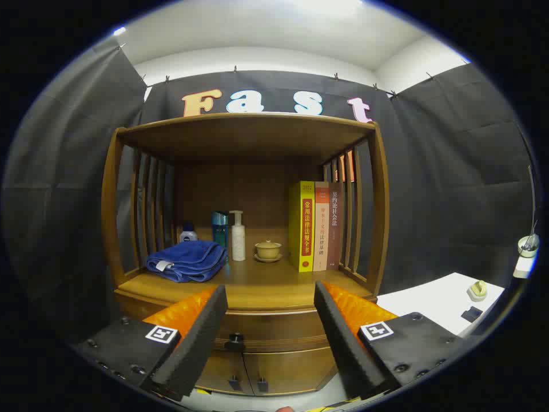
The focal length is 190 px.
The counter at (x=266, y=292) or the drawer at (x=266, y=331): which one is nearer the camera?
drawer

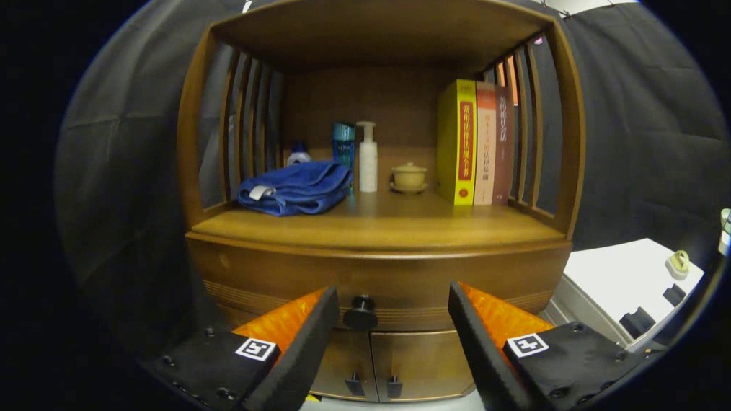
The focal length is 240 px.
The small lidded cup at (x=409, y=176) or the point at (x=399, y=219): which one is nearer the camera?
point at (x=399, y=219)

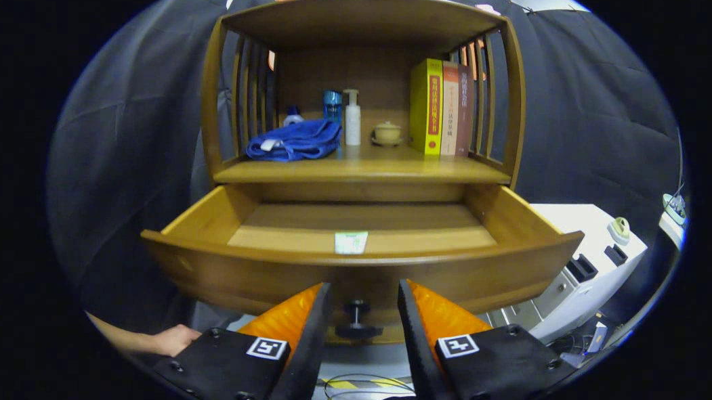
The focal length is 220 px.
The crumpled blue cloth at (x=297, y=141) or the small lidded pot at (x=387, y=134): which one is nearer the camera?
crumpled blue cloth

